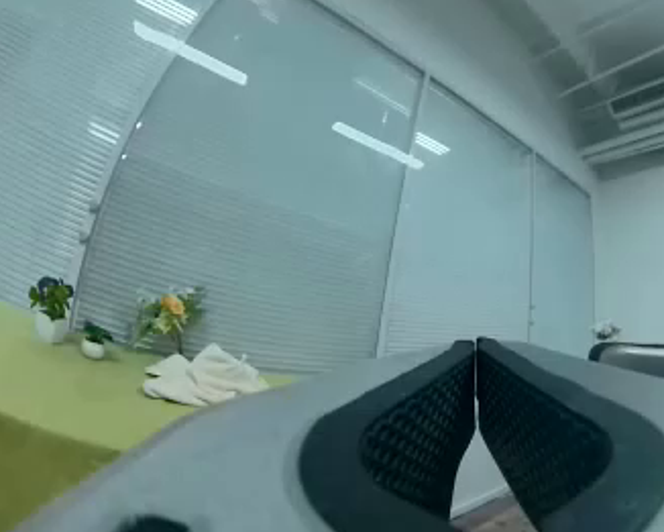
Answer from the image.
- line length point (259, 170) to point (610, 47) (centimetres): 274
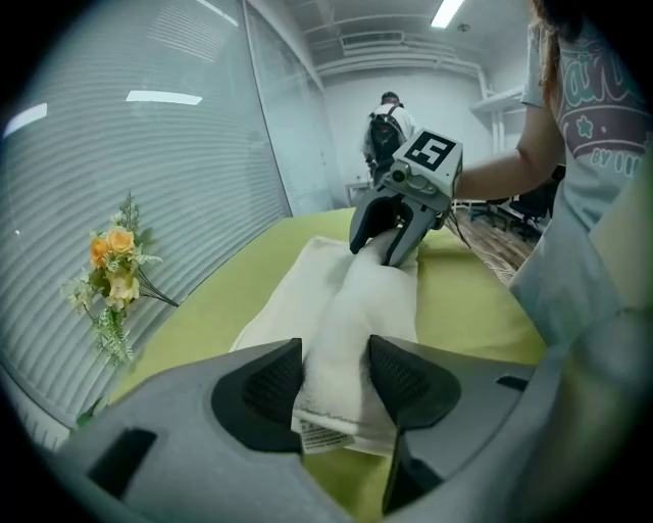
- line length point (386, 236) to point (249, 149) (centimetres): 65
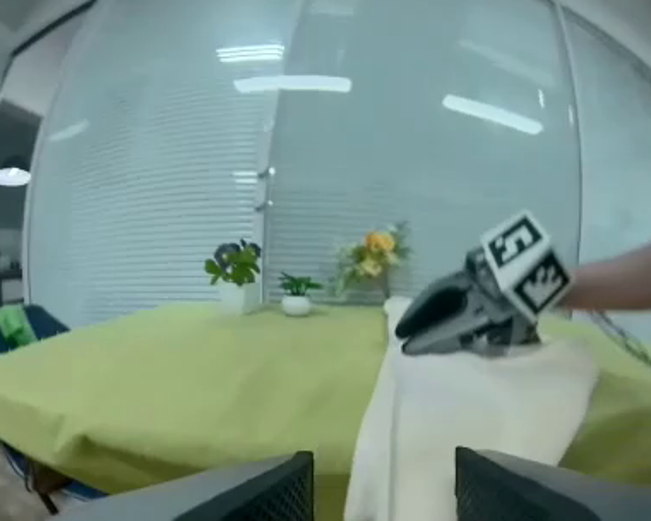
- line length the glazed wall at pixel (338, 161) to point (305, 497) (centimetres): 78
